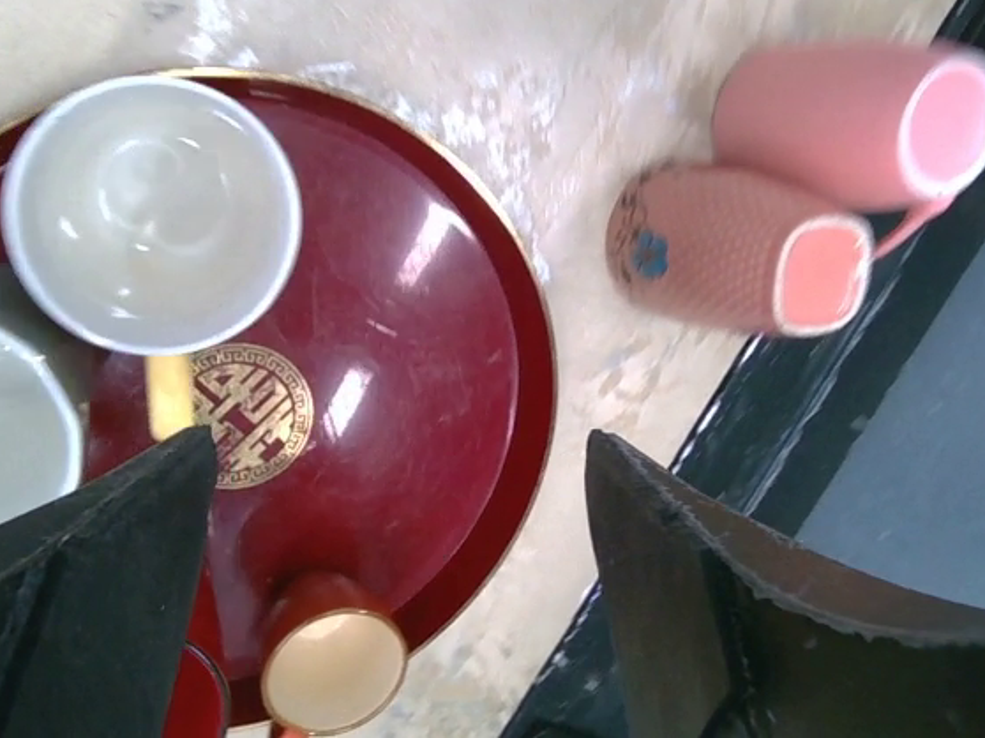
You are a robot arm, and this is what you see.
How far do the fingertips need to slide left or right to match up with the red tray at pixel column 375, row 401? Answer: Left 0.023 m.
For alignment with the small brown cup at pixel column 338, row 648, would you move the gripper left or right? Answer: Left.
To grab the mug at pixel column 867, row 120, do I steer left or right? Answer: Right.
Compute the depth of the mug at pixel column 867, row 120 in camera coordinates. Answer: About 0.314 m.
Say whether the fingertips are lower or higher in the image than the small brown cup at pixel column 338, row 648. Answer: Higher.
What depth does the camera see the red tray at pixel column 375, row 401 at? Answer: About 0.366 m.
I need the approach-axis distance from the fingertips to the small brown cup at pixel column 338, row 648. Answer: About 0.032 m.
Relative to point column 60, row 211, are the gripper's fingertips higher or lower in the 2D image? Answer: Lower.
